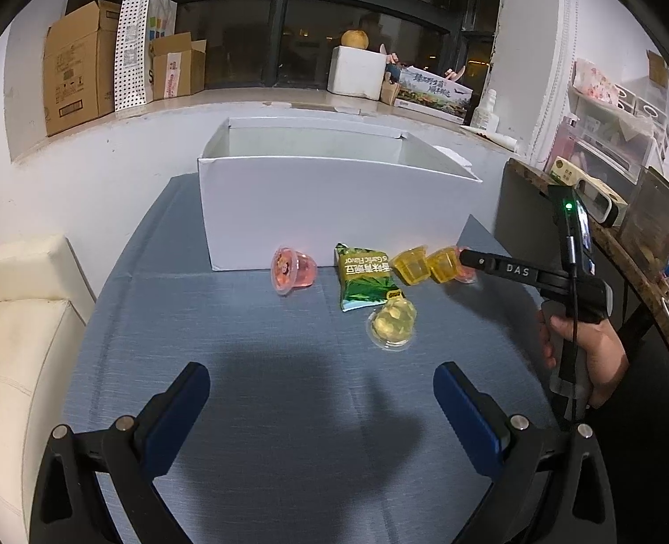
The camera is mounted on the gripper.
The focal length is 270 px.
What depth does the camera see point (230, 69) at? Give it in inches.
About 29.8 inches.
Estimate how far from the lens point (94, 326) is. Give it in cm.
About 17.9 centimetres.
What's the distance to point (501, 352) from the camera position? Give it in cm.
About 23.9 centimetres.
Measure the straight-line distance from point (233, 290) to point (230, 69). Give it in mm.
About 976 millimetres.
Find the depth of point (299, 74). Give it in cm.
About 84.3 centimetres.
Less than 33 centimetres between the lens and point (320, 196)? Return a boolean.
True
